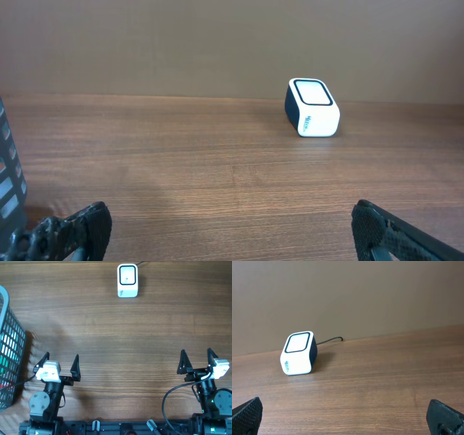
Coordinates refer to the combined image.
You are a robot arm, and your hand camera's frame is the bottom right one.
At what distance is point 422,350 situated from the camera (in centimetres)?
48.6

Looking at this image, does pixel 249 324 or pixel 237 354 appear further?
pixel 237 354

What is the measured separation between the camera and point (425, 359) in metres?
0.445

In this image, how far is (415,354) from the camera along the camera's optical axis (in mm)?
474

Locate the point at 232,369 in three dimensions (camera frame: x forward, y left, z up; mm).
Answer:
(625, 430, -81)

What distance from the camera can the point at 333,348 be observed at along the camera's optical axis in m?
0.616

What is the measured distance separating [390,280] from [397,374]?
0.301 metres

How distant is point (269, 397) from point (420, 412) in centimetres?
34.8

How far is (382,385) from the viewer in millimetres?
390

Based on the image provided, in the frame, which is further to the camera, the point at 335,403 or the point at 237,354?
the point at 237,354

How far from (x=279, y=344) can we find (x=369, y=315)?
14.91 inches

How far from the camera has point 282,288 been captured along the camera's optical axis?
0.579 metres

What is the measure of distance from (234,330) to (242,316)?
0.079 meters

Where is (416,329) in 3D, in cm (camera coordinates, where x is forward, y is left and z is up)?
(60.4, -23.9, 6.5)

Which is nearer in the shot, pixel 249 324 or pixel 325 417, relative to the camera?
pixel 325 417

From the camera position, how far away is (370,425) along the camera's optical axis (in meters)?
0.303

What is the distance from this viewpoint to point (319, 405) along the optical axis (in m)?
0.372
